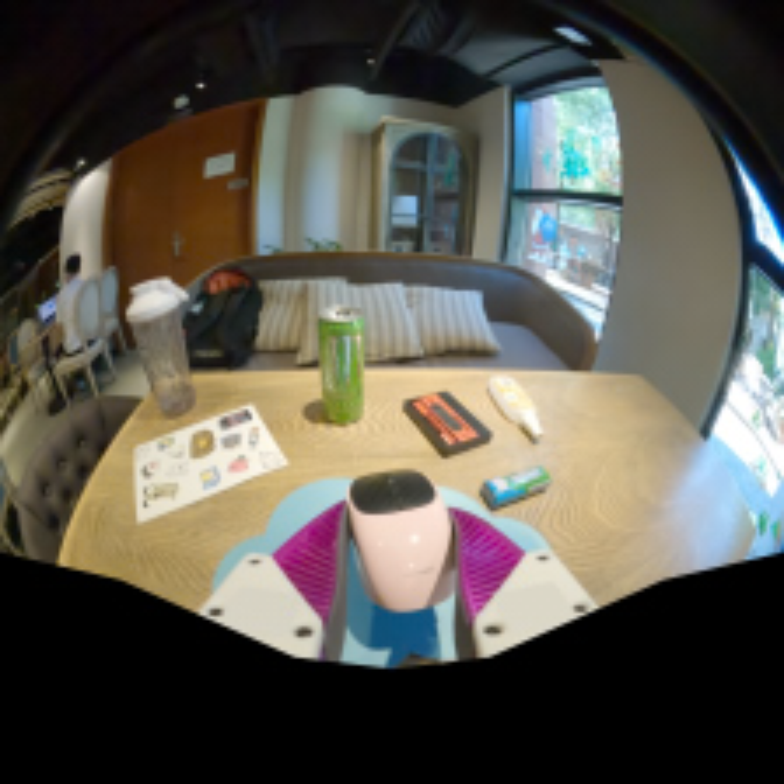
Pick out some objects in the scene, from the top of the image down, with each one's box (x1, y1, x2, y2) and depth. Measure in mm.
1. wooden display cabinet: [371, 116, 476, 256]; 2114 mm
2. gray sofa: [189, 252, 595, 371]; 1360 mm
3. black backpack: [182, 270, 262, 368]; 1070 mm
4. clear shaker bottle: [126, 276, 196, 416]; 309 mm
5. striped pillow: [298, 280, 424, 364]; 1131 mm
6. striped pillow: [256, 280, 308, 350]; 1205 mm
7. striped pillow: [406, 287, 500, 357]; 1189 mm
8. green beverage can: [318, 304, 364, 424]; 352 mm
9. white plastic bottle: [490, 374, 542, 441]; 466 mm
10. black orange cassette tape: [402, 392, 494, 458]; 426 mm
11. white sticker sheet: [133, 406, 287, 525]; 318 mm
12. blue green gum pack: [480, 466, 550, 508]; 305 mm
13. light blue mat: [214, 480, 550, 668]; 186 mm

